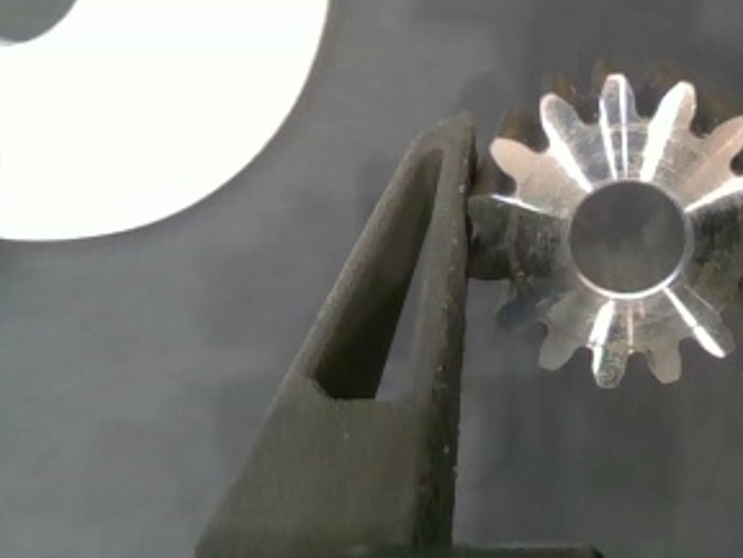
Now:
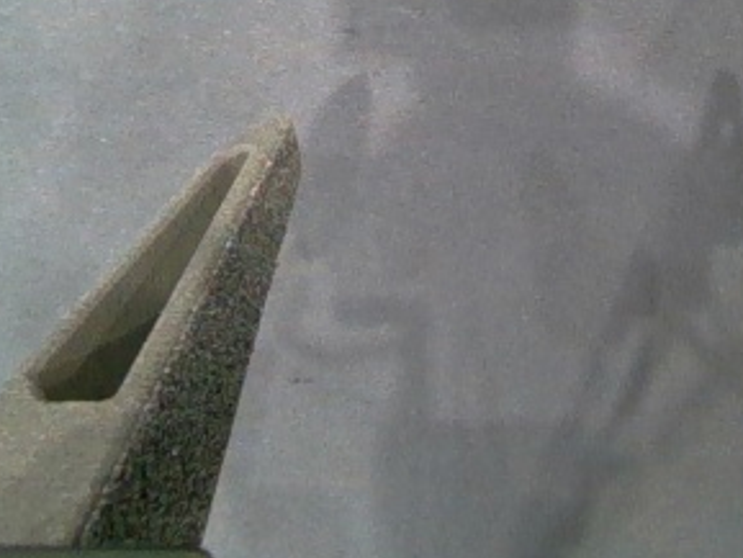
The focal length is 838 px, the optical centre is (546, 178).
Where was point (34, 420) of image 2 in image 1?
on the gripper
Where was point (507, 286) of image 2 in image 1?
out of view
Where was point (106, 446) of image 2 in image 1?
on the gripper
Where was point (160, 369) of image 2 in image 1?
on the gripper
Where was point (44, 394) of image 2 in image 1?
on the gripper
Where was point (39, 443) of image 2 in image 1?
on the gripper
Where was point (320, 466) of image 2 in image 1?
out of view
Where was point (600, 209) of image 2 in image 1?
out of view
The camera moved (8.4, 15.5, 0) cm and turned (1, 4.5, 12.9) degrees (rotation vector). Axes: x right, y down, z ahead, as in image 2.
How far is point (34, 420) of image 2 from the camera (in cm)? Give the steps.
In image 1: it moves with the camera, so can't triangulate
Estimated depth ≈ 7.4 cm
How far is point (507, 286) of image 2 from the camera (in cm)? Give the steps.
In image 1: out of view, so can't triangulate
Estimated depth ≈ 24.2 cm
